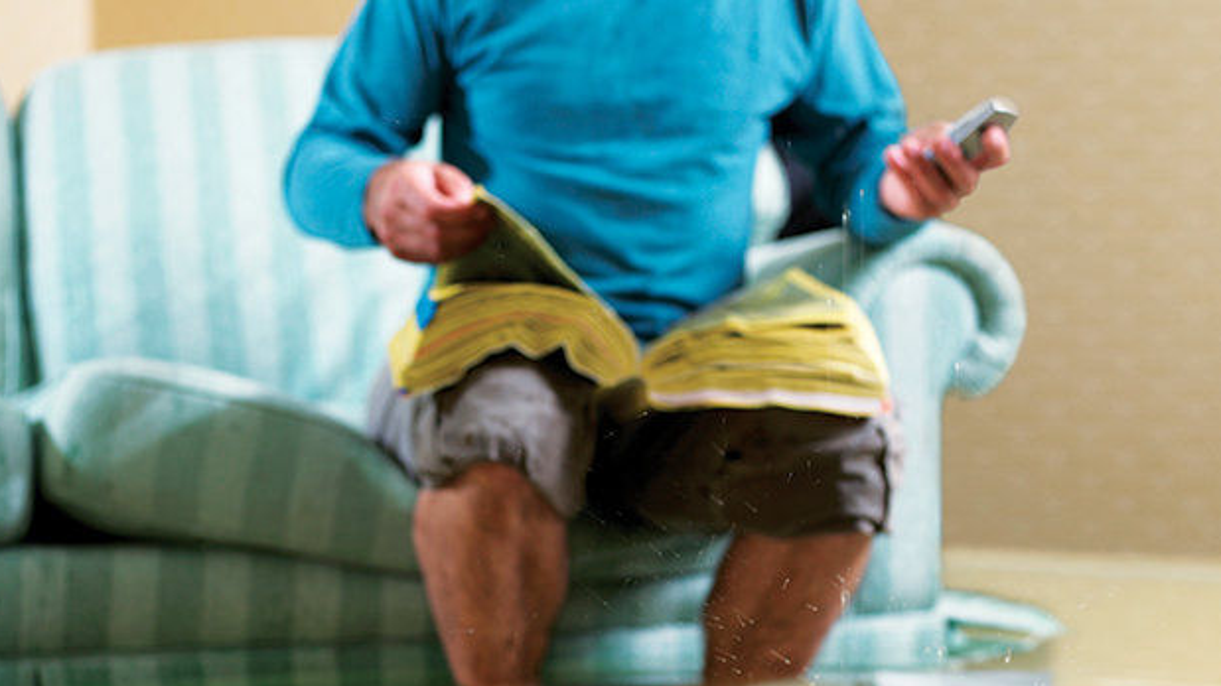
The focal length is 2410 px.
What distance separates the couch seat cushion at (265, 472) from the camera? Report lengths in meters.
2.16
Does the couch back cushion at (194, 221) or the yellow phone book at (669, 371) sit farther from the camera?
couch back cushion
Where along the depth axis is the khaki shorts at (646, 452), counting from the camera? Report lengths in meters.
2.14
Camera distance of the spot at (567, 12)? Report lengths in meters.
2.10
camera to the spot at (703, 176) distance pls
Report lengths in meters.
2.13
